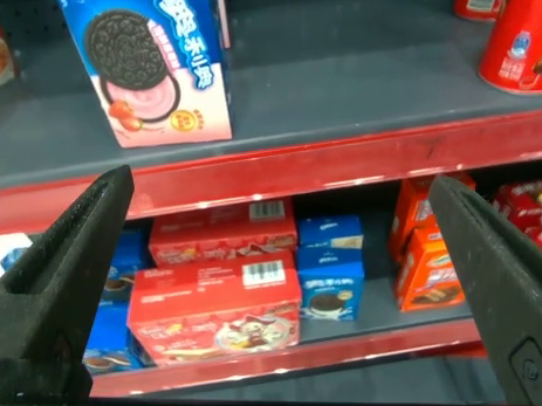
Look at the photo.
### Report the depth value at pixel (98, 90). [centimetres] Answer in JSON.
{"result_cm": 29.6}

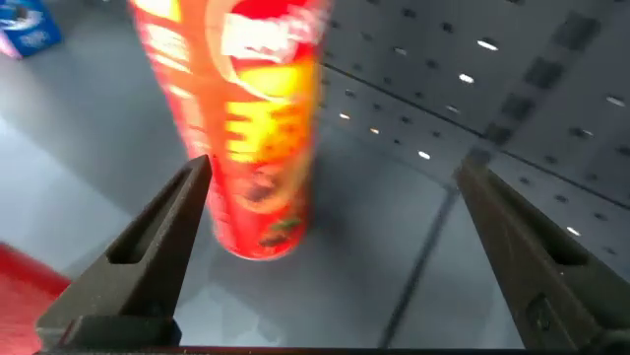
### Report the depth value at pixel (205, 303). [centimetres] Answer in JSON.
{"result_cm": 19.7}

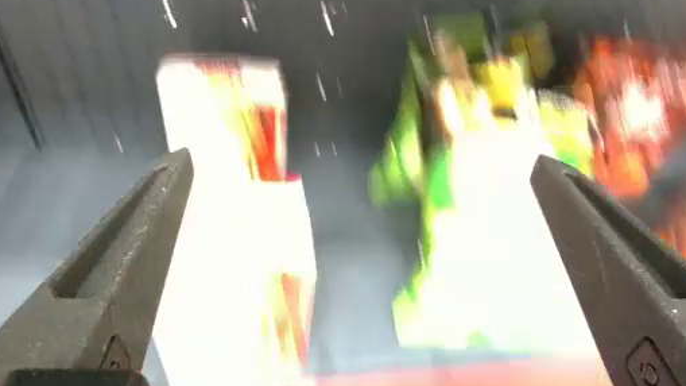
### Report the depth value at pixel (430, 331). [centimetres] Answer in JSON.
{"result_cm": 34.8}

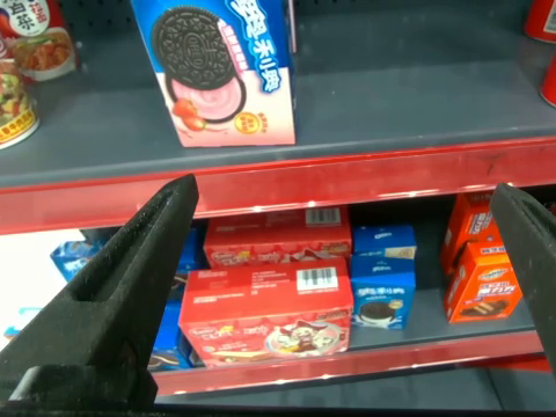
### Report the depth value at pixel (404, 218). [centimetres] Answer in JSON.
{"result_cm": 73.8}

